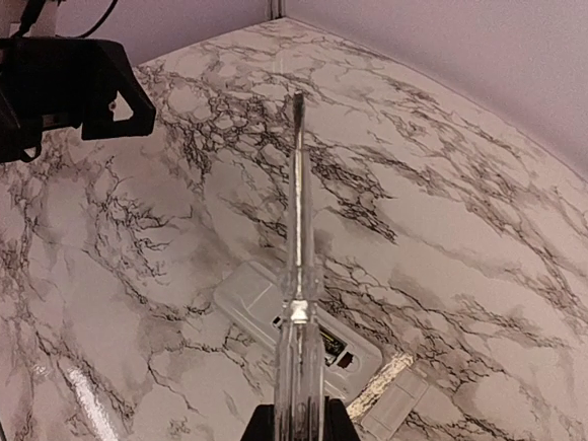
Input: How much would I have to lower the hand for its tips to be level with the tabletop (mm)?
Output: The fingertips are 143 mm off the tabletop.
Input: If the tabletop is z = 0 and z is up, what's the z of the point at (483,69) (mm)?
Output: The point at (483,69) is 47 mm above the tabletop.
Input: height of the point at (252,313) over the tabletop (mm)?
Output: Relative to the tabletop, the height of the point at (252,313) is 20 mm.
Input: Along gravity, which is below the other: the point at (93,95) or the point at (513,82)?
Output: The one that's lower is the point at (513,82).
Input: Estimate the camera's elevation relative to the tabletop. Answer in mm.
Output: The camera is 249 mm above the tabletop.
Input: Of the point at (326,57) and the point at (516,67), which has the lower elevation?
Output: The one that's lower is the point at (326,57).
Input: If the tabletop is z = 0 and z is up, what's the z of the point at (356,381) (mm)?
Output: Measured up from the tabletop, the point at (356,381) is at 19 mm.
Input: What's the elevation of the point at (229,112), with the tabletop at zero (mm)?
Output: Measured up from the tabletop, the point at (229,112) is at 0 mm.
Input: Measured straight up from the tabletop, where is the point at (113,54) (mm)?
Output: Relative to the tabletop, the height of the point at (113,54) is 178 mm.
